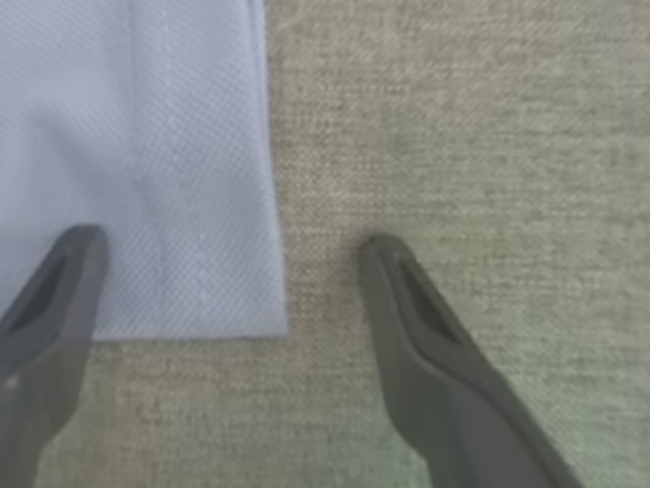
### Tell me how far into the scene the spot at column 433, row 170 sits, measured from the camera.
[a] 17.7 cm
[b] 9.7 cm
[b]

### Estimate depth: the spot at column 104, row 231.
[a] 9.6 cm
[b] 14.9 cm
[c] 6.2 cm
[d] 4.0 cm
[a]

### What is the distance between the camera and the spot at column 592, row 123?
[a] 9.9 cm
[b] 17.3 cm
[a]

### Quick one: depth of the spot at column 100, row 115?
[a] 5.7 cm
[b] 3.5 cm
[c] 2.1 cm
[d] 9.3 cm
[d]

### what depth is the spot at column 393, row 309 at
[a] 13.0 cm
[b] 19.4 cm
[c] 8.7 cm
[c]

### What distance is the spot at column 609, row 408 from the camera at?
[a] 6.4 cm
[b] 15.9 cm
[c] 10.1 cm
[c]

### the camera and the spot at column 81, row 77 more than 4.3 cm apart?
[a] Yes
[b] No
[a]

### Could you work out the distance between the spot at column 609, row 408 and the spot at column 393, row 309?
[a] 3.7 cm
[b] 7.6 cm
[a]

